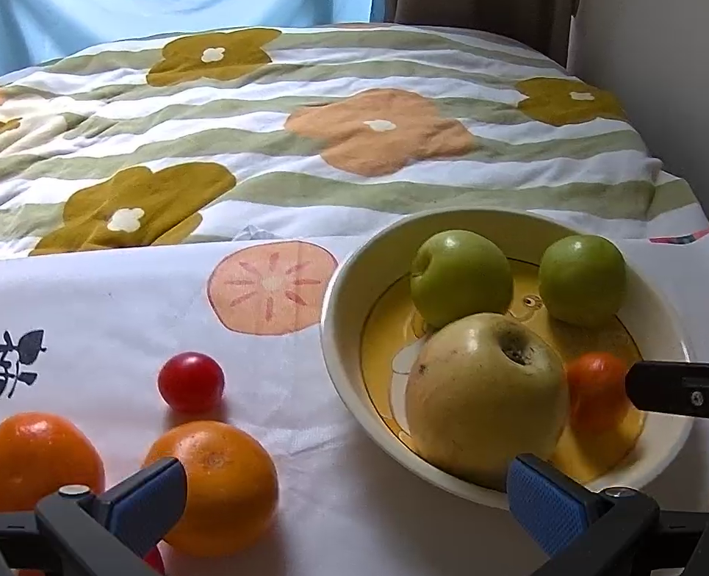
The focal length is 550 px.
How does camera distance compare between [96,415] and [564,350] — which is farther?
[564,350]

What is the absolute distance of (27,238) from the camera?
27.06 inches

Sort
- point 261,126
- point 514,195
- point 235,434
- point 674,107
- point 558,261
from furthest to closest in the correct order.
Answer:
point 674,107 > point 261,126 > point 514,195 > point 558,261 > point 235,434

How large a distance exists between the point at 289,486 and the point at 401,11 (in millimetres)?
1404

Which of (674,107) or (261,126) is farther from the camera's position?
(674,107)

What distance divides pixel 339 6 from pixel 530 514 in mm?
1603

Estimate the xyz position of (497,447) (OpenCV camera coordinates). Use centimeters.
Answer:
(5.6, 6.2, 20.4)

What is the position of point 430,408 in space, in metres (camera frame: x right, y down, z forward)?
(0.030, 0.048, 0.215)

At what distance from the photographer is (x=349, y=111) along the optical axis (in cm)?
89.2

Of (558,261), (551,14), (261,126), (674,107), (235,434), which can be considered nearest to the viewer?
(235,434)

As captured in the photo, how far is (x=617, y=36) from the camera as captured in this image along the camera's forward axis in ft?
3.632

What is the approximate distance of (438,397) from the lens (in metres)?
0.212

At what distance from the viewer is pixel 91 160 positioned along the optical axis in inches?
32.12

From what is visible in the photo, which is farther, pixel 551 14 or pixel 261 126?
pixel 551 14

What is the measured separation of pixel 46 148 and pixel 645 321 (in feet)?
3.122

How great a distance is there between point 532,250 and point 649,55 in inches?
39.08

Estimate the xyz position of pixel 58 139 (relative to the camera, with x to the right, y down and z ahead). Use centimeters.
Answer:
(-53.5, -28.1, 87.1)

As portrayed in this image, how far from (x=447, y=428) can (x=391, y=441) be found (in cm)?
2.4

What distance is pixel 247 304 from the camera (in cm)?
32.2

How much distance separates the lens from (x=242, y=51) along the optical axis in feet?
3.529

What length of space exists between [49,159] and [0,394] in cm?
70.6

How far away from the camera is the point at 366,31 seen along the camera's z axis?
113.9 cm

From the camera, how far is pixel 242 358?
292mm
